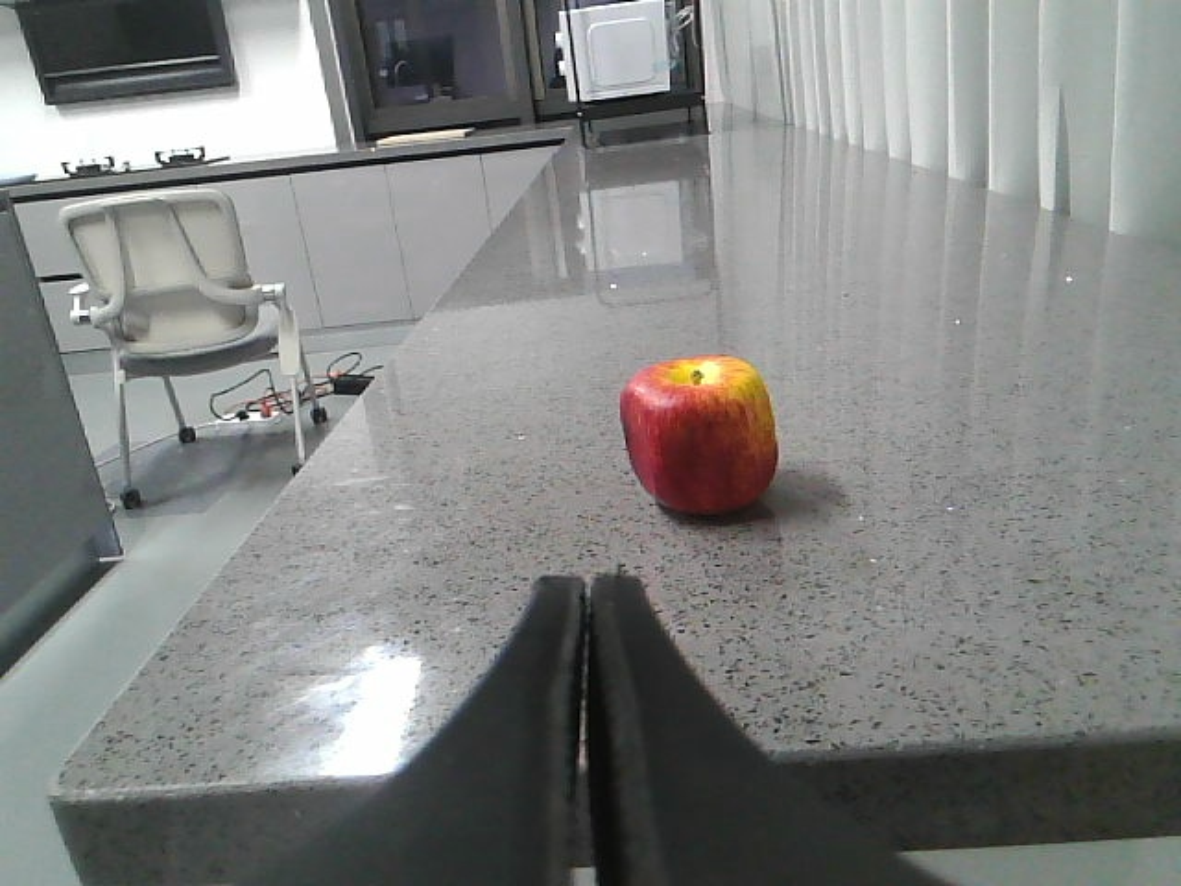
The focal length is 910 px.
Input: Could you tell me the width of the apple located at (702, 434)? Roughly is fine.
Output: About 7 cm.
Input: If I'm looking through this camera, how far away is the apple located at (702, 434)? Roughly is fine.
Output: About 39 cm.
